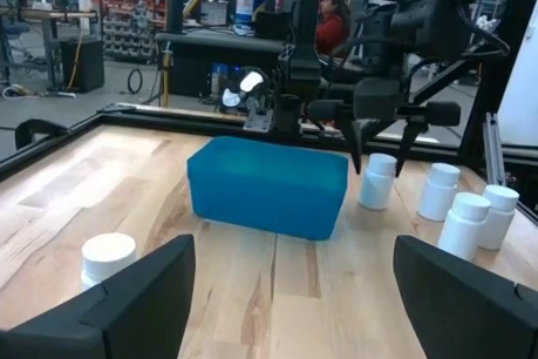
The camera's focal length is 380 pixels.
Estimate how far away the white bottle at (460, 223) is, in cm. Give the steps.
Physical span ≈ 3.6 cm
Opposite edges: (447, 219), (480, 230)
Span in the image = √((480 - 447)² + (230 - 219)²) = 35 px
Distance = focal length · physical span / span in the image = 380 · 3.6 / 35 = 39.1 cm
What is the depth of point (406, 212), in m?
0.55
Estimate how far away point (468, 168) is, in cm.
77.4
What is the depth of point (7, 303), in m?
0.33
